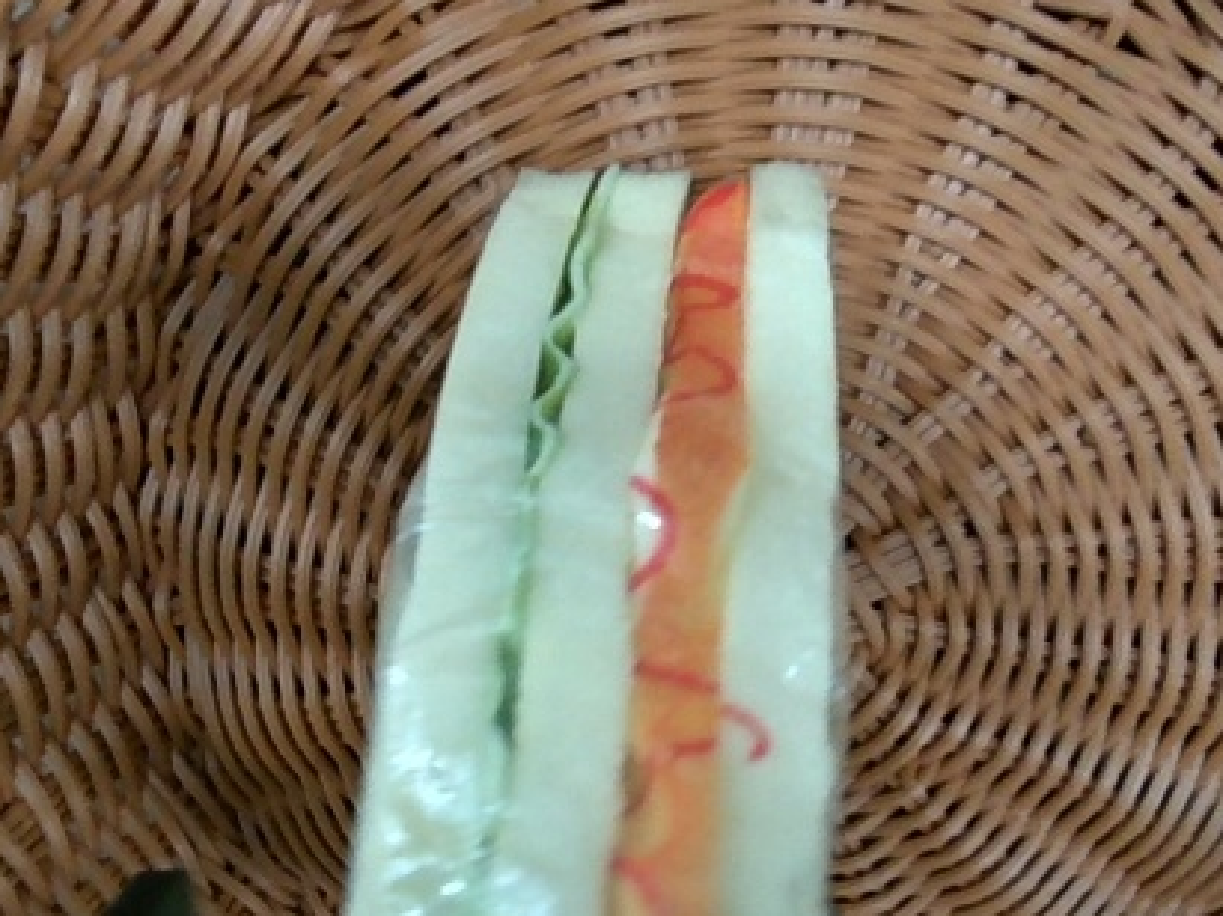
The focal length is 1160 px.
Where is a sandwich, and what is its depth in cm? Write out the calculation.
Position in the image: (608, 792)
Edge pixels: (376, 696), (840, 707)
Size in the image = sqrt((840 - 376)**2 + (707 - 696)**2) = 464 px
Real size ~ 4.9 cm
Depth = focal length * real size / size in the image = 1160 * 4.9 / 464 = 12.2 cm
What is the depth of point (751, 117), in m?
0.181
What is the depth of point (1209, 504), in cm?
19.1
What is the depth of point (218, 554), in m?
0.207
